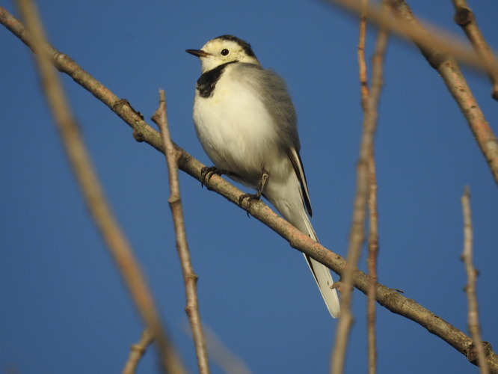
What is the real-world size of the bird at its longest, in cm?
It's about 16.5 centimeters long.

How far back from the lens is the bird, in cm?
That's 50.9 centimeters.

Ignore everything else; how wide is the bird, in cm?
Best guess: 5.9 centimeters.

